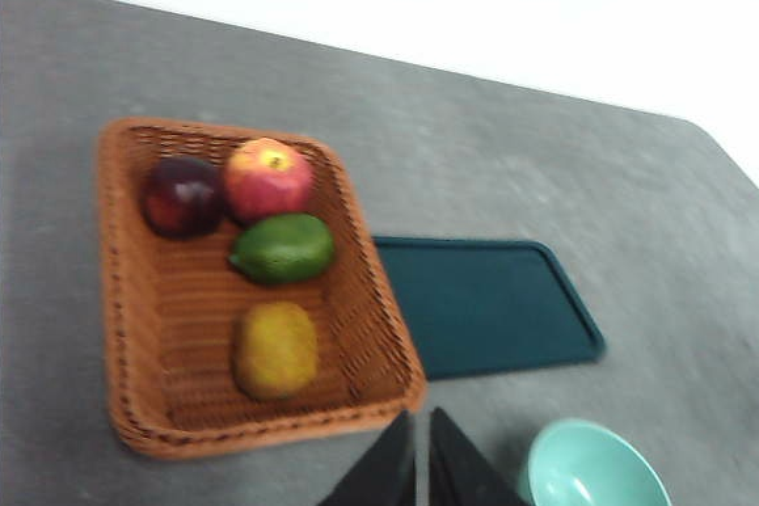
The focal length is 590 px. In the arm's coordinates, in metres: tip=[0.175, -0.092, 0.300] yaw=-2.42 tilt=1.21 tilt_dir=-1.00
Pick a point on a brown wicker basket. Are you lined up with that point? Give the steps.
Brown wicker basket: pixel (135, 400)
Going straight down, the gripper lands: below the picture
Gap right in the picture ≈ -0.090 m
Gap up in the picture ≈ 0.131 m
Picture right, in the arm's axes = (cos(yaw), sin(yaw)) = (cos(-2.42), sin(-2.42)) = (-0.751, -0.661)
Picture up, in the arm's axes = (-sin(yaw), cos(yaw)) = (0.661, -0.751)
Move = gap right × picture right + gap up × picture up = -0.090 × (-0.751, -0.661) + 0.131 × (0.661, -0.751) = (0.154, -0.039) m
Target = tip + move = (0.175, -0.092) + (0.154, -0.039) = (0.329, -0.131) m
Distance to move = √(0.154² + (-0.039)²) = 0.159 m
Lined up (within 0.02 m)? 0.159 ≥ 0.02, so no
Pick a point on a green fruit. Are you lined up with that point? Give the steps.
Green fruit: pixel (285, 247)
Going straight down, the gripper lands: below the picture
Gap right in the picture ≈ -0.034 m
Gap up in the picture ≈ 0.286 m
Picture right, in the arm's axes = (cos(yaw), sin(yaw)) = (cos(-2.42), sin(-2.42)) = (-0.751, -0.661)
Picture up, in the arm's axes = (-sin(yaw), cos(yaw)) = (0.661, -0.751)
Move = gap right × picture right + gap up × picture up = -0.034 × (-0.751, -0.661) + 0.286 × (0.661, -0.751) = (0.215, -0.192) m
Target = tip + move = (0.175, -0.092) + (0.215, -0.192) = (0.390, -0.284) m
Distance to move = √(0.215² + (-0.192)²) = 0.288 m
Lined up (within 0.02 m)? 0.288 ≥ 0.02, so no
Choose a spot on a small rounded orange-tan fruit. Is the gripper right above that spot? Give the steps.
Small rounded orange-tan fruit: pixel (273, 350)
Going straight down, the gripper lands: below the picture
Gap right in the picture ≈ -0.024 m
Gap up in the picture ≈ 0.190 m
Picture right, in the arm's axes = (cos(yaw), sin(yaw)) = (cos(-2.42), sin(-2.42)) = (-0.751, -0.661)
Picture up, in the arm's axes = (-sin(yaw), cos(yaw)) = (0.661, -0.751)
Move = gap right × picture right + gap up × picture up = -0.024 × (-0.751, -0.661) + 0.190 × (0.661, -0.751) = (0.144, -0.127) m
Target = tip + move = (0.175, -0.092) + (0.144, -0.127) = (0.319, -0.219) m
Distance to move = √(0.144² + (-0.127)²) = 0.192 m
Lined up (within 0.02 m)? 0.192 ≥ 0.02, so no
